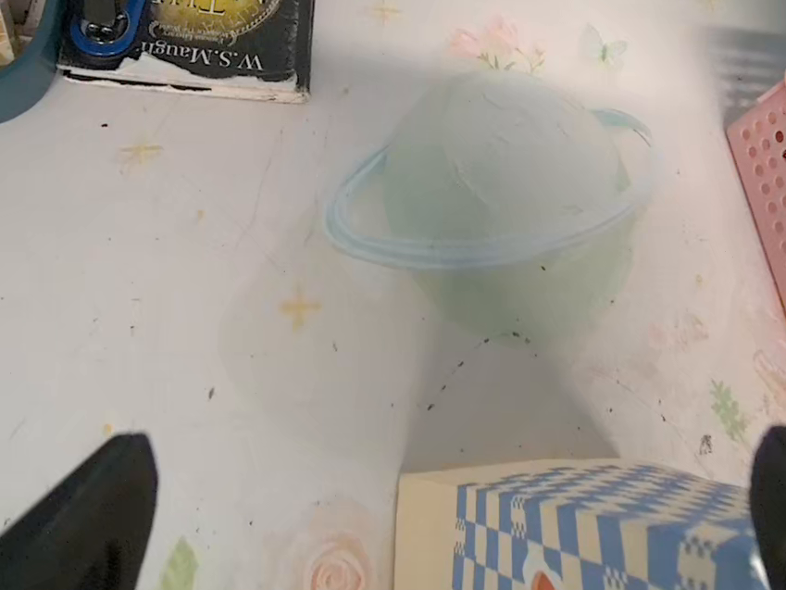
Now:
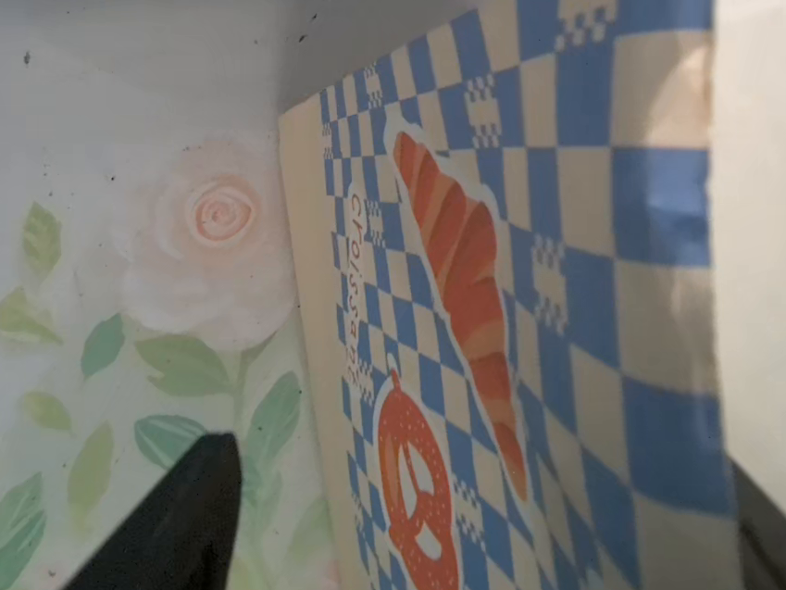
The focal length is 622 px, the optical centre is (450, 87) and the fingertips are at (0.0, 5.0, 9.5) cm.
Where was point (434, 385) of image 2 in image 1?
out of view
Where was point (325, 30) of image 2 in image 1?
[449, 401]
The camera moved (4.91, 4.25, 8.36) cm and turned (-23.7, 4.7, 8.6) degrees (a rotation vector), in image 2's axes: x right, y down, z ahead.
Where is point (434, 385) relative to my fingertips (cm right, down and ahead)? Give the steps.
In image 1: out of view, so can't triangulate
Estimated depth: about 12.9 cm
Right of the camera: about -0.3 cm
Down from the camera: about 5.8 cm
From the fingertips = (right, down, depth) - fingertips = (-0.3, 5.8, 12.9) - (0.0, 5.0, 9.5) = (-0.3, 0.8, 3.4) cm
Would the fingertips close on that exact spot? no
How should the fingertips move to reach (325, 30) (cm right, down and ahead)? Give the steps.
In image 1: (449, 401)
Lens distortion: small
With the camera's turn undone = (449, 401) rotated by (23.7, -4.7, -8.6) degrees = (424, 122)
Disparity in x = 424 - 325 = 99 px
Pixels from centre = 424 - 450 = -26 px
Depth = (focal length * move right - pixels from centre * move ahead) / disparity = (622 * 4.91 - (-26) * 8.36) / 99 = (3054.02 - (-217.36)) / 99 = 3271.38 / 99 = 33.0 cm
Right of the camera: about -6.6 cm
Down from the camera: about -2.8 cm
From the fingertips = (right, down, depth) - fingertips = (-6.6, -2.8, 33.0) - (0.0, 5.0, 9.5) = (-6.6, -7.8, 23.5) cm
Would the fingertips close on that exact spot? no
